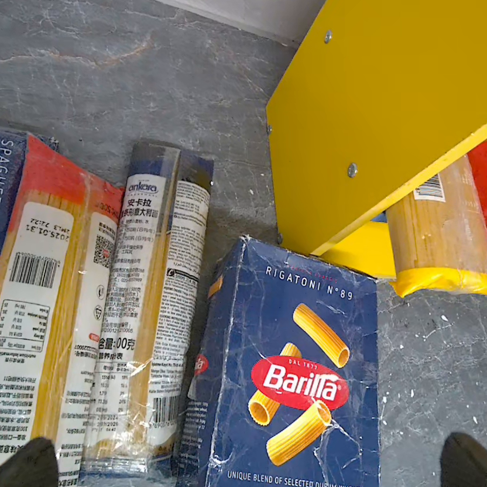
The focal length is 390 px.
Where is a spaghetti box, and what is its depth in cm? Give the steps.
Location: (280, 438)
Endpoints: (189, 390), (378, 409)
Size in the image = sqrt((378 - 189)^2 + (409 - 390)^2) = 190 px
Physical size: about 14.0 cm
Depth = focal length * physical size / size in the image = 390 * 14.0 / 190 = 28.7 cm
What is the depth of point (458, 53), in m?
0.217
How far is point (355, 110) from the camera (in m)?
0.305
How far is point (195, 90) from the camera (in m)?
0.454
